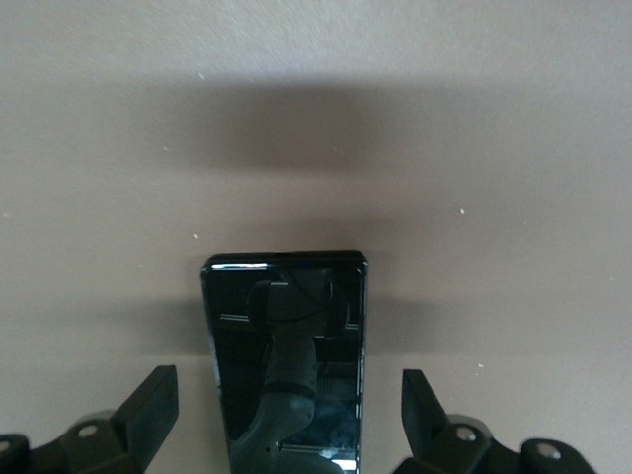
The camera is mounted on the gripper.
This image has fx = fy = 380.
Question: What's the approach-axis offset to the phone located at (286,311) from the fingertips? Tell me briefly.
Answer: Something like 0.009 m.

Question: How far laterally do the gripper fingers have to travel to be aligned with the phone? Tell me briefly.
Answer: 0.003 m to the left, more or less.

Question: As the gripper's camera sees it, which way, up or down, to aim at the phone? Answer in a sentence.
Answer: The gripper should go up.

